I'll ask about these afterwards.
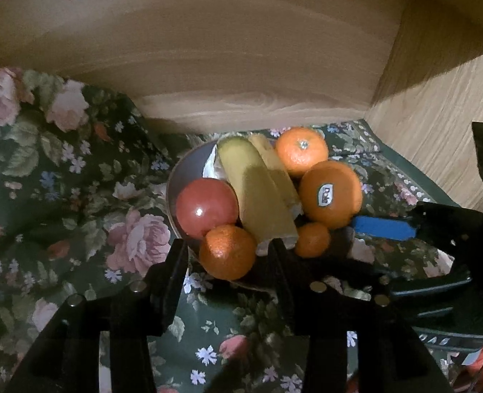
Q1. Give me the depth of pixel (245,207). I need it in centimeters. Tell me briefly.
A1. It's about 16.0cm away.

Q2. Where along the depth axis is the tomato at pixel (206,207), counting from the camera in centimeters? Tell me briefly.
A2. The tomato at pixel (206,207) sits about 15.1cm away.

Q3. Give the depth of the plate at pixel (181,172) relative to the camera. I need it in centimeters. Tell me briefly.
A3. It's roughly 21.2cm from the lens.

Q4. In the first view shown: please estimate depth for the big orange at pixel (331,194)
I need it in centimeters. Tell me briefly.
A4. It's roughly 18.0cm from the lens.

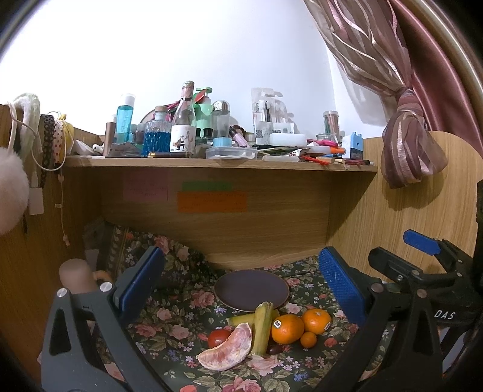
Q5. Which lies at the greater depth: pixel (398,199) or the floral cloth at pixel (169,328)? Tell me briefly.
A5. Farther: pixel (398,199)

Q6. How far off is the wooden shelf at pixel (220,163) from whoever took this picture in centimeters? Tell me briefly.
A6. Around 31.5cm.

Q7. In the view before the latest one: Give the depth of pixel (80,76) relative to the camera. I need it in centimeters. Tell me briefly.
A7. Maybe 16.7cm.

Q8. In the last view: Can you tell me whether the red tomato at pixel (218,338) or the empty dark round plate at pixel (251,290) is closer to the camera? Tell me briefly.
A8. The nearer one is the red tomato.

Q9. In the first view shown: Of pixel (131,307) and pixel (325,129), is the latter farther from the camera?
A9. Yes.

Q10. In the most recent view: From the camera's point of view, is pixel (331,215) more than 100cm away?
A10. No.

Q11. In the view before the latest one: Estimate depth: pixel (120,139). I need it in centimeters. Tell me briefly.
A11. It's 19.8cm away.

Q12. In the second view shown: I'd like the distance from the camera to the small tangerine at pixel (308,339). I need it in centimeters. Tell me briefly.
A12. The small tangerine at pixel (308,339) sits about 23.8cm away.

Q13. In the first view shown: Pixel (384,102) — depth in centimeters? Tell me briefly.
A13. Somewhere near 35.0cm.

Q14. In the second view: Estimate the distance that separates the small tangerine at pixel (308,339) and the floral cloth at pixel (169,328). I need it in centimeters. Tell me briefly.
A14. I get 26.6cm.

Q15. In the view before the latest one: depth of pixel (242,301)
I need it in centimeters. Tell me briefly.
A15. Its depth is about 15.9cm.

